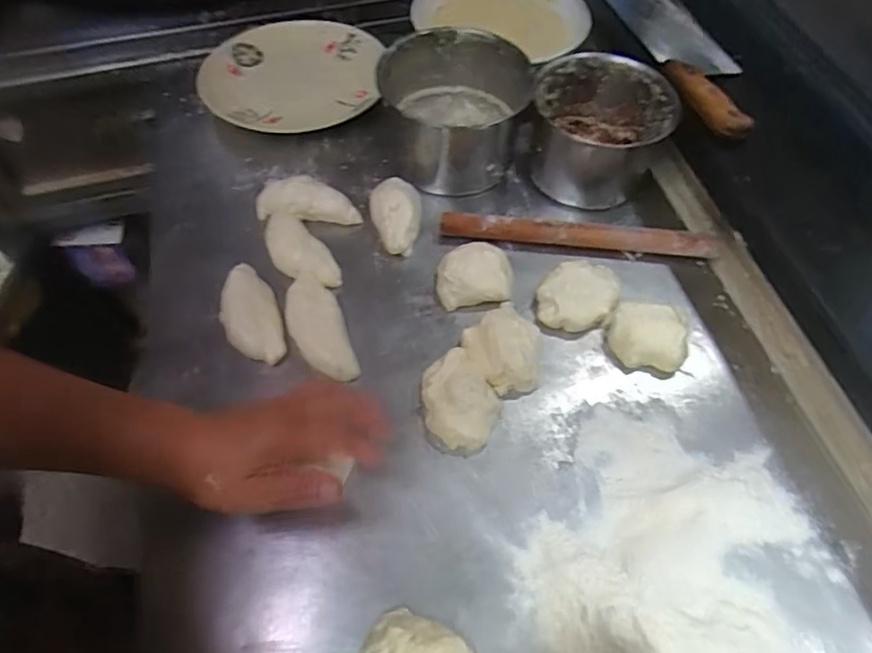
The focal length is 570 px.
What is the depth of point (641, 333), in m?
0.538
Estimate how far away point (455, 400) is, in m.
0.491
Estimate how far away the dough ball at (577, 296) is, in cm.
57.5
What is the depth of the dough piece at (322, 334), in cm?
54.9
